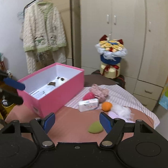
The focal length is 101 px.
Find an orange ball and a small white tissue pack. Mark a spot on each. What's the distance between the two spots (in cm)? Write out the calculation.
Orange ball: at (106, 106), depth ≈ 39.7 cm
Small white tissue pack: at (88, 105), depth ≈ 40.3 cm
Difference across the image ≈ 7.5 cm
Depth difference = 40.3 - 39.7 = 0.6 cm
Straight-line distance = sqrt(difference across the image^2 + depth difference^2) = sqrt(7.5^2 + 0.6^2) = 7.5 cm
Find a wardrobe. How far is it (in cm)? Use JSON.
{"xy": [127, 30], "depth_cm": 75.4}
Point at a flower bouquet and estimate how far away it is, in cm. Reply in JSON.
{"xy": [110, 55], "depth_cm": 73.2}
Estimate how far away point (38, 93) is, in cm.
51.1
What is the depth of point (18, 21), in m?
1.102
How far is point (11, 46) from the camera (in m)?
1.223
